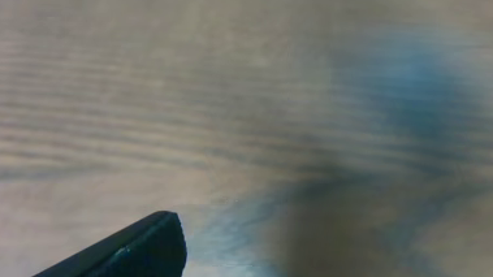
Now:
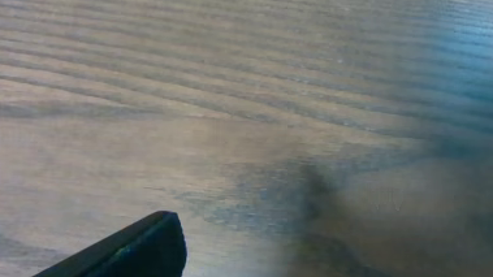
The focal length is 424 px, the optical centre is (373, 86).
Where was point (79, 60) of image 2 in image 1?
[23, 126]
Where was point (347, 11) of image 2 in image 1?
[265, 64]
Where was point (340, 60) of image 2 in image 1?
[261, 109]
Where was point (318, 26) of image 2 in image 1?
[240, 79]
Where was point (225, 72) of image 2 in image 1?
[161, 126]
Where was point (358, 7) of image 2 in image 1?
[274, 59]
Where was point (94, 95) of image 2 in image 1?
[41, 158]
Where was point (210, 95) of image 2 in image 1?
[149, 149]
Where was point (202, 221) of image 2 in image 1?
hidden
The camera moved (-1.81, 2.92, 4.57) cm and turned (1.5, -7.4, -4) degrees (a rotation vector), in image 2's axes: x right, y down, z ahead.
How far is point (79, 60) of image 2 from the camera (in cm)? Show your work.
Same point in image 1: (23, 126)
Lens distortion: too large to triangulate
Depth ≈ 21.0 cm
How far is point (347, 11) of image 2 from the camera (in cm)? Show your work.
Same point in image 1: (265, 64)
Lens distortion: small
With the camera's turn undone = (265, 64) rotated by (-1.5, 7.4, 4) degrees = (323, 70)
Shift in y = 70 - 11 = 59 px
Pixels from centre = 70 - 86 = -16 px
Depth = (focal length · move down - pixels from centre · move ahead) / shift = (424 · 2.92 - (-16) · 4.57) / 59 = (1238.08 - (-73.12)) / 59 = 1311.2 / 59 = 22.2 cm
